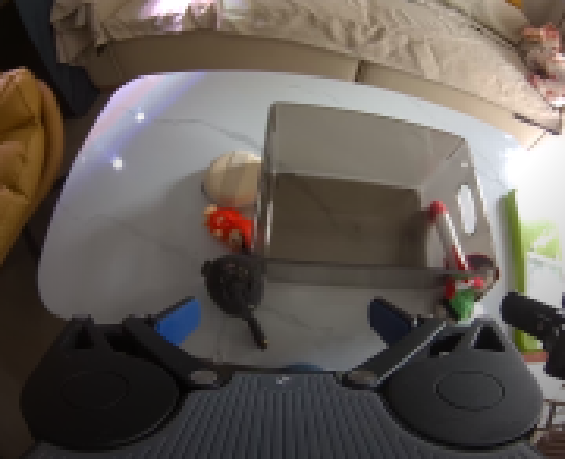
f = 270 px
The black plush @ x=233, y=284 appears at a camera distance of two hundred fifty-six millimetres.
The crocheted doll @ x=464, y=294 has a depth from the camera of three hundred twelve millimetres.
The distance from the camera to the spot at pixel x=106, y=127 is four hundred seventy-eight millimetres.
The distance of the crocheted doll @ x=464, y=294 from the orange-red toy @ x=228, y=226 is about three hundred fifty millimetres.
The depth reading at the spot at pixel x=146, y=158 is four hundred forty-four millimetres.
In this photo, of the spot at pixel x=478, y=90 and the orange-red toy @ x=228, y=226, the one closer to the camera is the orange-red toy @ x=228, y=226.
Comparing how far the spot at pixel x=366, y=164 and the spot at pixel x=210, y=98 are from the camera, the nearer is the spot at pixel x=366, y=164.
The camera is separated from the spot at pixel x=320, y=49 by seven hundred eighty-nine millimetres.
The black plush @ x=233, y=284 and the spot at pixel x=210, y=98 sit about four hundred twenty-four millimetres from each other.
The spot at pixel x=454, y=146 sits three hundred five millimetres from the camera.
